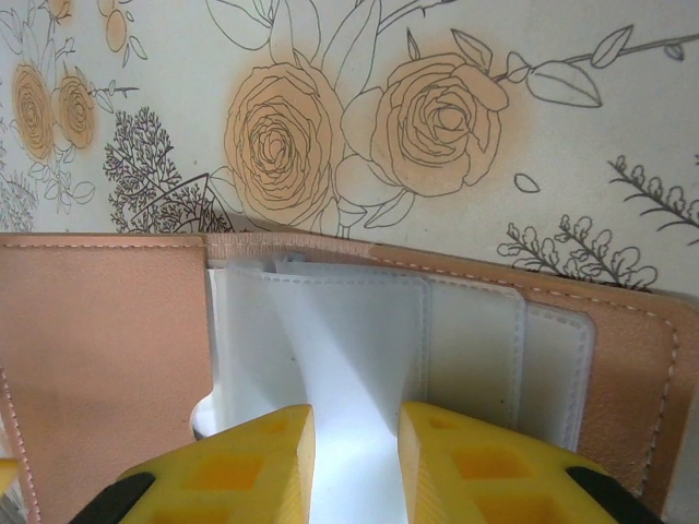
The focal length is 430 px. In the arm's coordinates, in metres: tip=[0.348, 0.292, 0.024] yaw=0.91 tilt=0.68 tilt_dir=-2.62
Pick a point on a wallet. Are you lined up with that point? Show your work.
Wallet: pixel (120, 322)
Where the gripper would land if lowered vertically: (367, 416)
Error right in the picture ≈ -0.062 m
Error up in the picture ≈ 0.016 m
Picture right, in the arm's axes = (cos(yaw), sin(yaw)) = (cos(0.91), sin(0.91)) = (0.614, 0.790)
Picture up, in the arm's axes = (-sin(yaw), cos(yaw)) = (-0.790, 0.614)
Move = error right × picture right + error up × picture up = -0.062 × (0.614, 0.790) + 0.016 × (-0.790, 0.614) = (-0.051, -0.039) m
Goal = tip + move = (0.348, 0.292) + (-0.051, -0.039) = (0.297, 0.253) m
Length of the move = √((-0.051)² + (-0.039)²) = 0.064 m
Lined up (within 0.02 m)? 0.064 ≥ 0.02, so no
